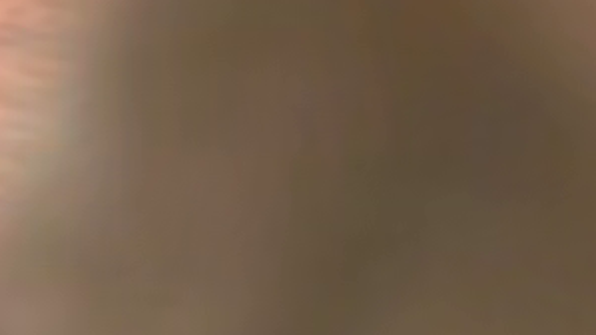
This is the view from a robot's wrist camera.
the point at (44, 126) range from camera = 0.111 metres
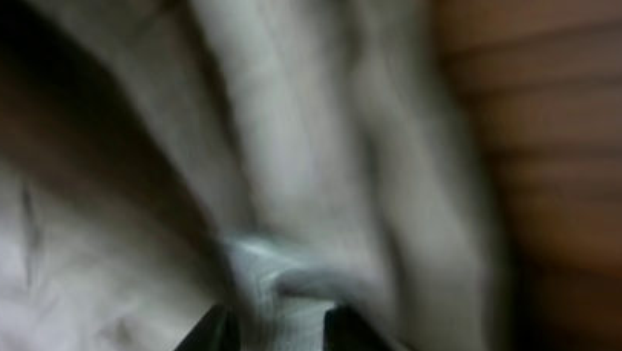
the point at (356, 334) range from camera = 0.080 metres
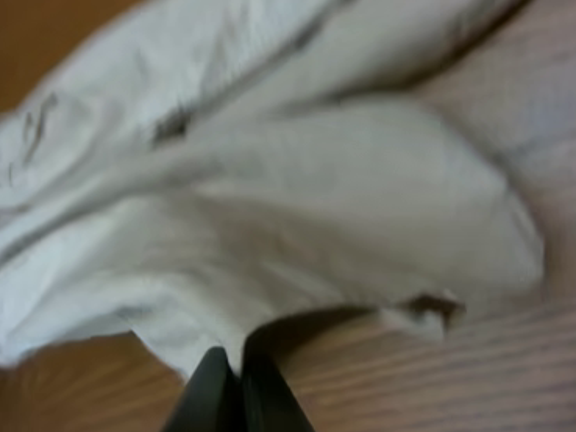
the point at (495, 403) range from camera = 0.310 metres
